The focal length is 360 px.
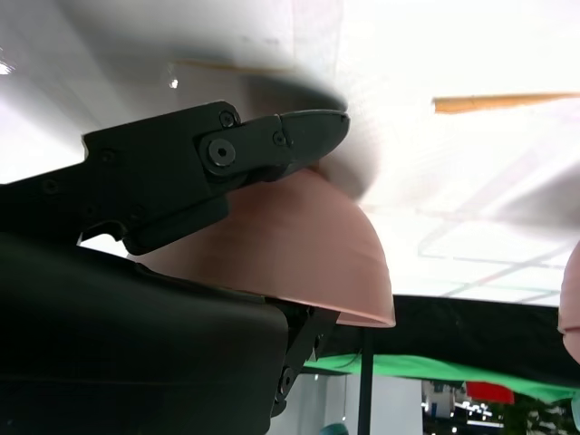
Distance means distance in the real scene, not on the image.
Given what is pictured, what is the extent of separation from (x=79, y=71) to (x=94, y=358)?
0.099 meters

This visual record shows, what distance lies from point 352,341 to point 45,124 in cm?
74.5

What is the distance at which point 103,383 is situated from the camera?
6.2cm

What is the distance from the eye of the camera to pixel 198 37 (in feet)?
0.333

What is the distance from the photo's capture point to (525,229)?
0.781 feet

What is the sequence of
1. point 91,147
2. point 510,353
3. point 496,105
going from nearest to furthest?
1. point 91,147
2. point 496,105
3. point 510,353

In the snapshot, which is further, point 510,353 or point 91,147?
point 510,353

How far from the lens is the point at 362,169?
6.64 inches

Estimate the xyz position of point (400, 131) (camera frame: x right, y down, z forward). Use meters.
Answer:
(0.042, -0.035, 0.141)

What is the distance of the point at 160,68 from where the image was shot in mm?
114

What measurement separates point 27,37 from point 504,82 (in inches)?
5.72

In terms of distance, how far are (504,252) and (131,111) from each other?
28.7 centimetres

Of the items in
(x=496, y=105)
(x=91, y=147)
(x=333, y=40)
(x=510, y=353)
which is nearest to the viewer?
(x=91, y=147)

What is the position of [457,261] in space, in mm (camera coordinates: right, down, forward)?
(150, 38, 325)

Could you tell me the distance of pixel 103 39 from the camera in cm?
10.3

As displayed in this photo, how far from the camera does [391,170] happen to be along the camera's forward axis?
0.562 ft

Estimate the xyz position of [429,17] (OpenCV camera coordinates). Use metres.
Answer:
(0.035, -0.052, 0.091)

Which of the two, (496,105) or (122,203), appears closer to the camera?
(122,203)

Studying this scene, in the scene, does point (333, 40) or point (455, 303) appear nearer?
point (333, 40)

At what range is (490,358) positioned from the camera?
750 mm

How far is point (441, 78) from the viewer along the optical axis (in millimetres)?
111

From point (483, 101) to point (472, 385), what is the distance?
0.837 metres

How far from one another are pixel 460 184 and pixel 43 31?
0.591ft
